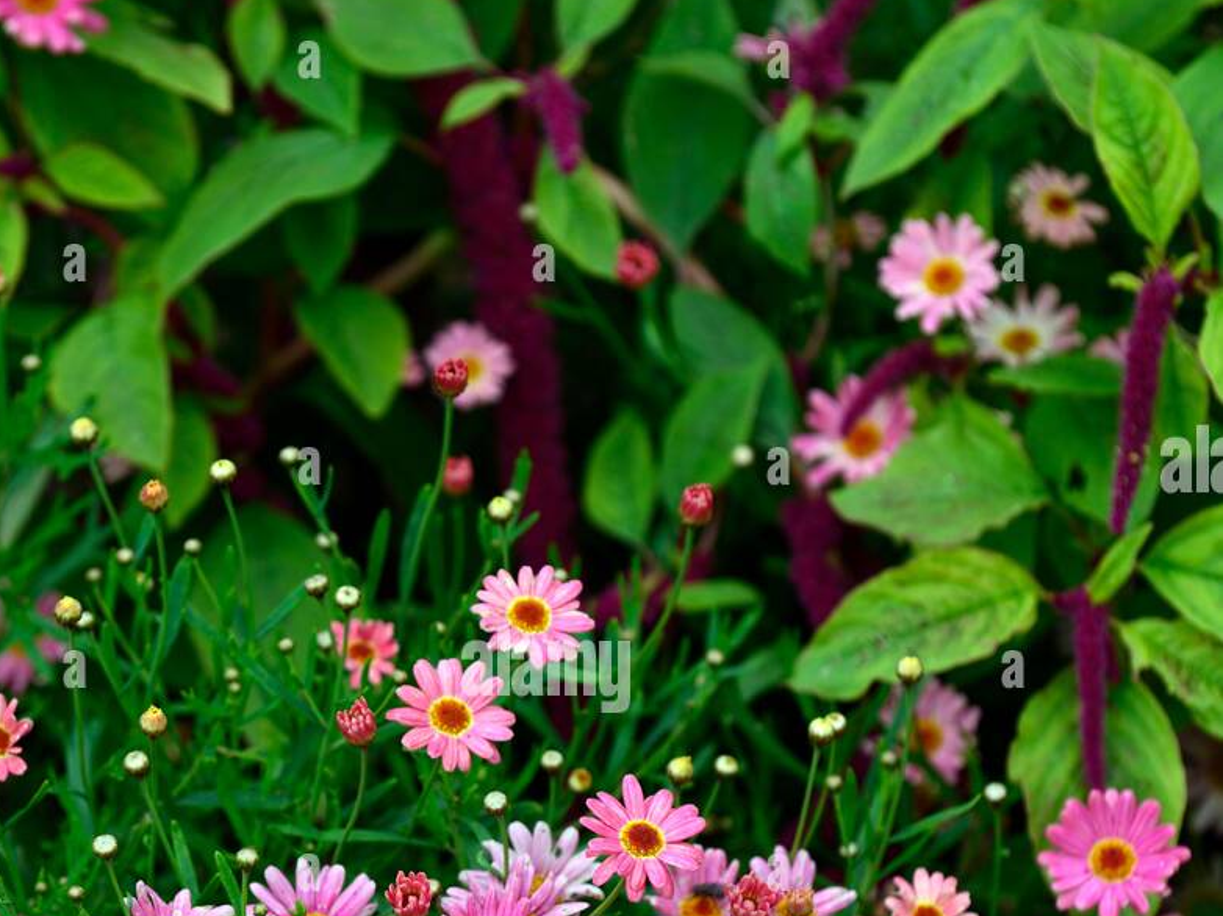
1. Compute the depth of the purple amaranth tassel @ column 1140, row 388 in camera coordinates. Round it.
119 cm.
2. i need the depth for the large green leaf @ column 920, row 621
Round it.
121 cm.
